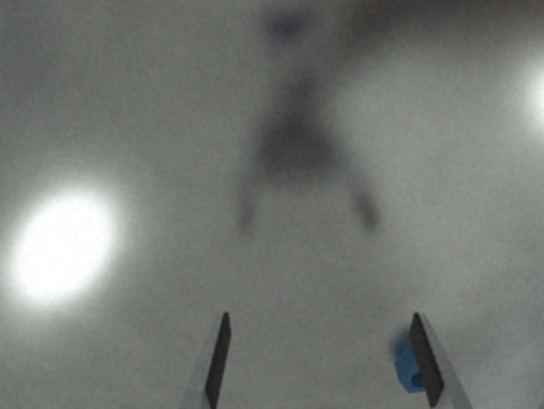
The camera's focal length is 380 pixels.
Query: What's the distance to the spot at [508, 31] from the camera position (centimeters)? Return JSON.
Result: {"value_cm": 13.6}
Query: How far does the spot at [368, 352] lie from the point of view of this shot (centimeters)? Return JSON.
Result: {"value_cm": 22.4}
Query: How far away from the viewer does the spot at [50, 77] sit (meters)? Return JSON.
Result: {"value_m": 0.154}
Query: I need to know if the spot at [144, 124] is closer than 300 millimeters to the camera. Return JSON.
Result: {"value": true}
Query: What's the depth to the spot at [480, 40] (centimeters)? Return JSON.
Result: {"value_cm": 14.0}
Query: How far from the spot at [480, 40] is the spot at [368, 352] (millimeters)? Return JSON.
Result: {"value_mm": 193}
